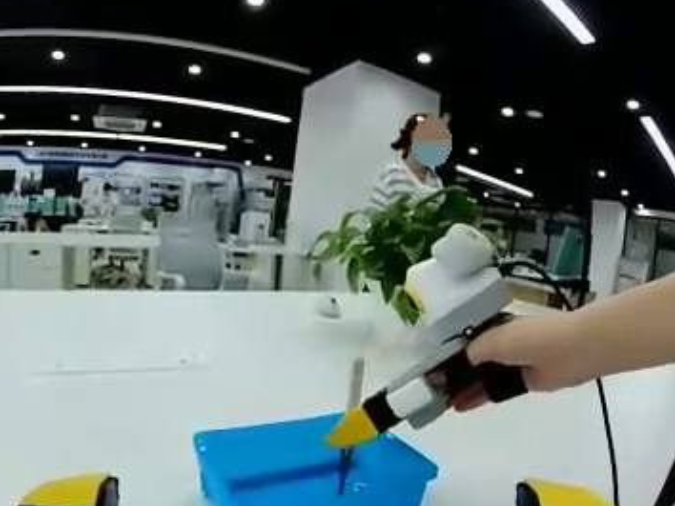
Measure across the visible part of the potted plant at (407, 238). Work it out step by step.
True size ~ 32.0 cm
Opposite edges: (355, 290), (460, 187)
Size in the image = sqrt((460 - 355)**2 + (290 - 187)**2) = 147 px
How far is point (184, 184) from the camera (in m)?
4.769
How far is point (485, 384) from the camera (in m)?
0.289
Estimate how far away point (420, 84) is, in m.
3.366
